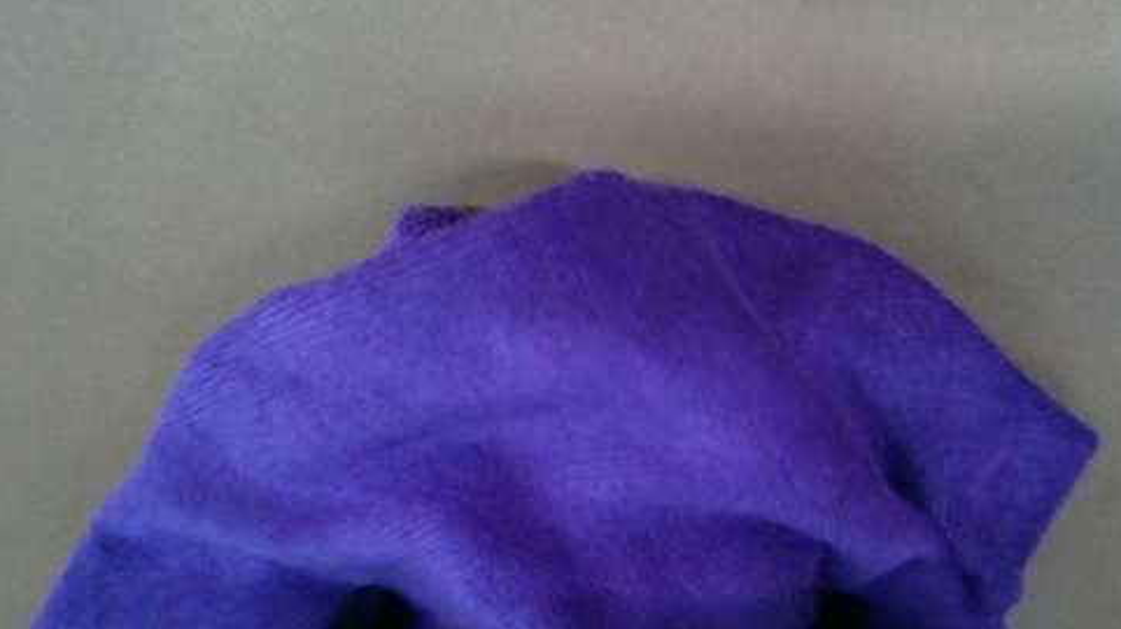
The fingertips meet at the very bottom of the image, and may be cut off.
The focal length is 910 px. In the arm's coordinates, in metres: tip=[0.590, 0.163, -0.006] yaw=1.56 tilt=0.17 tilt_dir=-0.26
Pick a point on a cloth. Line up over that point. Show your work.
Cloth: pixel (614, 418)
Going straight down, the gripper lands at: (610, 627)
Gap right in the picture ≈ 0.005 m
Gap up in the picture ≈ 0.055 m
Picture right, in the arm's axes = (cos(yaw), sin(yaw)) = (cos(1.56), sin(1.56)) = (0.011, 1.000)
Picture up, in the arm's axes = (-sin(yaw), cos(yaw)) = (-1.000, 0.011)
Move = gap right × picture right + gap up × picture up = 0.005 × (0.011, 1.000) + 0.055 × (-1.000, 0.011) = (-0.055, 0.006) m
Goal = tip + move = (0.590, 0.163) + (-0.055, 0.006) = (0.535, 0.169) m
Length of the move = √((-0.055)² + 0.006²) = 0.055 m
Already lined up (within 0.02 m)? 0.055 ≥ 0.02, so no
